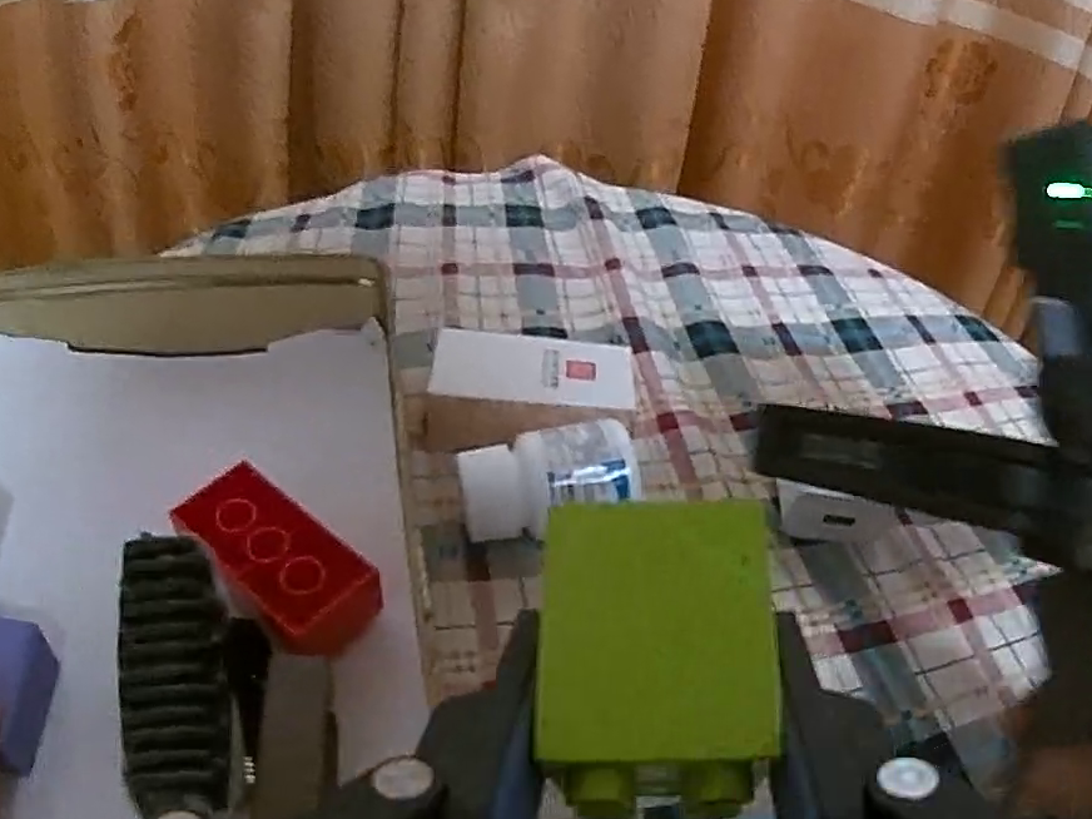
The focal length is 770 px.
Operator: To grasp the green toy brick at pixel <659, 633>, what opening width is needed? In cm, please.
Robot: 3.1
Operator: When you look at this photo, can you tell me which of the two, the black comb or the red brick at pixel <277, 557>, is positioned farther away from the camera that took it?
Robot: red brick
